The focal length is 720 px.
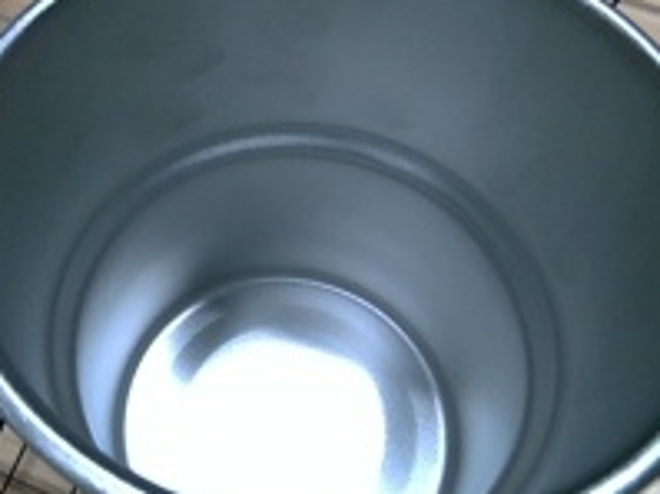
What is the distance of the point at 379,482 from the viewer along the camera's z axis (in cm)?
11.2

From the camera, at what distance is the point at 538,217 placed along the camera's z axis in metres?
0.096

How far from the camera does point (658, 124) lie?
8.0 cm

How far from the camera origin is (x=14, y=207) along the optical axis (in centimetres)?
7.7

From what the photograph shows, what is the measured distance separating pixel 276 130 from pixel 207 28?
0.80 inches

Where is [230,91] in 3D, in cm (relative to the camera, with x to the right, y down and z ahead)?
(-1.4, -2.1, 9.6)

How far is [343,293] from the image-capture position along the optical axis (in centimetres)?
12.9

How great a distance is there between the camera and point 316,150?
0.107 metres

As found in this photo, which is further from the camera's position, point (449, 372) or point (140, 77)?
point (449, 372)

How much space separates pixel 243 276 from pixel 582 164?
2.38 inches

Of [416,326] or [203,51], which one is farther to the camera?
[416,326]

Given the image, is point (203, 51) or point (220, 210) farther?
point (220, 210)

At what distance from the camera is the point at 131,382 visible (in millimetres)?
117

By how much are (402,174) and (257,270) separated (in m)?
0.034

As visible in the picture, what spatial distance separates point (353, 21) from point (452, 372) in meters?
0.056

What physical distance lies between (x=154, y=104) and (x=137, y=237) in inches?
0.85

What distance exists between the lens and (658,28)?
0.711ft

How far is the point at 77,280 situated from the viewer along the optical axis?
9.3cm

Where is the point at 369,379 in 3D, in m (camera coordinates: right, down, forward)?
(0.006, 0.022, 0.123)

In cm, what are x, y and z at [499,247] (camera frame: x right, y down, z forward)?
(2.3, 0.0, 10.2)
